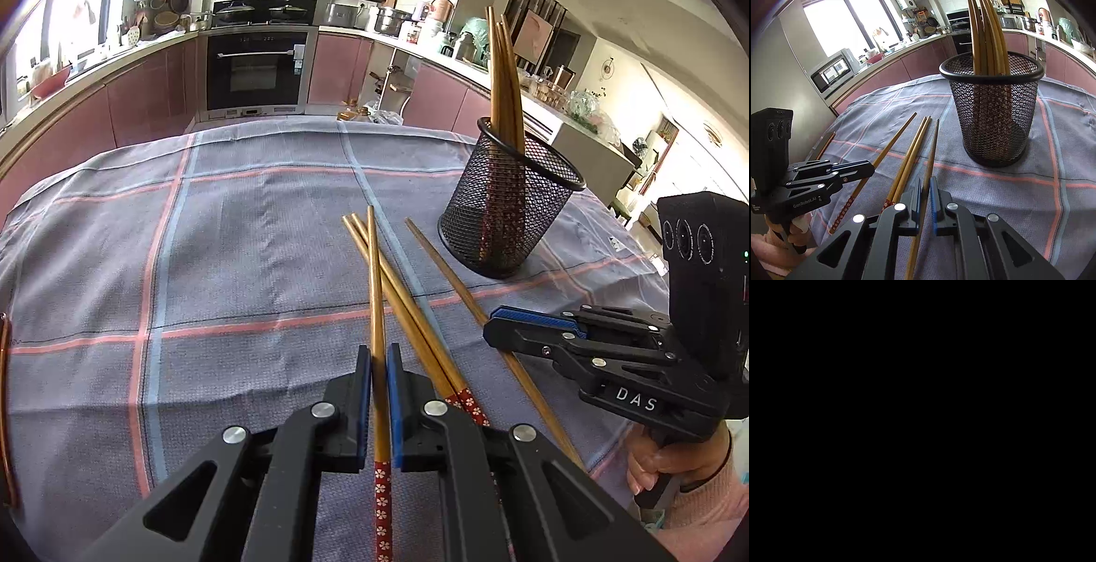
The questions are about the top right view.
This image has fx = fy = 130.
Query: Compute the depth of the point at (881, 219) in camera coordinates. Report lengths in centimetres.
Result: 6.6 centimetres
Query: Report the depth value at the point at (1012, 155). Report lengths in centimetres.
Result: 11.0 centimetres
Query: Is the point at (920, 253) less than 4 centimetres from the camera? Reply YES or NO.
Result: NO
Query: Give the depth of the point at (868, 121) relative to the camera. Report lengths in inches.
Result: 11.3 inches
